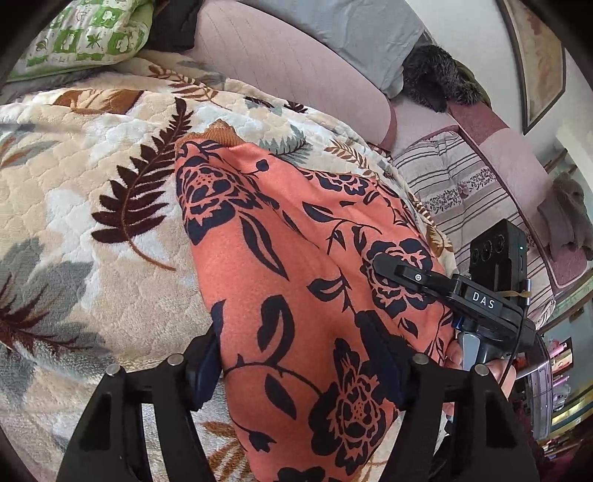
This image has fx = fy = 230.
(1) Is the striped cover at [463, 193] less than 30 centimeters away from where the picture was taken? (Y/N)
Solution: N
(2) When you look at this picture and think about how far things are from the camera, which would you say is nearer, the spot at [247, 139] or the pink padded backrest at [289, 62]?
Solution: Comparing how far the spot at [247, 139] and the pink padded backrest at [289, 62] are from the camera, the nearer is the spot at [247, 139].
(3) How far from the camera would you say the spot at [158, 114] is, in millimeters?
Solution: The estimated depth of the spot at [158, 114] from the camera is 200 millimeters.
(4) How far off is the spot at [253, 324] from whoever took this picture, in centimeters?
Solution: The spot at [253, 324] lies at roughly 9.2 centimeters from the camera.
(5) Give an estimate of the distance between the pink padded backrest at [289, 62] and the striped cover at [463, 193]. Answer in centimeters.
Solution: Between the pink padded backrest at [289, 62] and the striped cover at [463, 193], the distance is 63.5 centimeters.
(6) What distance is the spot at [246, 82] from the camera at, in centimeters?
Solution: The spot at [246, 82] is at a depth of 35.9 centimeters.
